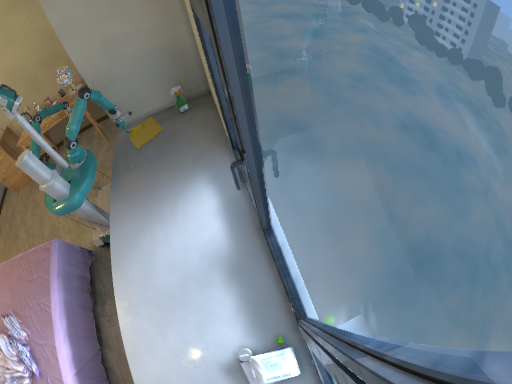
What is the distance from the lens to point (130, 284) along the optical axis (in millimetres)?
987

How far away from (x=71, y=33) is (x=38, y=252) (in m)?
1.721

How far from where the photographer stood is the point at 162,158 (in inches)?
54.15

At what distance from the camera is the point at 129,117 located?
1579 millimetres

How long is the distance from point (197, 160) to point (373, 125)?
29936mm

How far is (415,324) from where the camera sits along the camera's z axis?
558.52 inches

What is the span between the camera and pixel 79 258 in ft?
4.932

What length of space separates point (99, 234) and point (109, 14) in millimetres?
1678

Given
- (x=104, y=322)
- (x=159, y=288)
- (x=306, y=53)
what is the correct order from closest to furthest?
(x=159, y=288), (x=104, y=322), (x=306, y=53)

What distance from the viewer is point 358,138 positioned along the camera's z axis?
81.061ft

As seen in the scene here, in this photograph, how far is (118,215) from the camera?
120.1 centimetres

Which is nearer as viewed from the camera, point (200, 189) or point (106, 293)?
point (200, 189)

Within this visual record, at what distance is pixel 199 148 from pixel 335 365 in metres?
1.339

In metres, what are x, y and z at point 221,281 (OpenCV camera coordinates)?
(-0.157, 0.407, 0.966)

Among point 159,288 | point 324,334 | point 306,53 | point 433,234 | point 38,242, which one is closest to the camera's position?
point 324,334

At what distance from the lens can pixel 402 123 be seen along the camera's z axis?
25.375 m

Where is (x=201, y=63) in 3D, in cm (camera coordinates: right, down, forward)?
(-39.9, -94.1, 144.1)

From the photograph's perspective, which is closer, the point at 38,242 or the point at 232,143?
the point at 232,143

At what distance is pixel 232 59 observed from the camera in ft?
1.061

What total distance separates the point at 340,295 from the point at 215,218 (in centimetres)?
1935.4

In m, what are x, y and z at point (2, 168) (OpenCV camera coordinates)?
(-4.055, -0.376, 1.943)

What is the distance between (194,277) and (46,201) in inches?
49.81

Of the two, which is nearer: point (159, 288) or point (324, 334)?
point (324, 334)
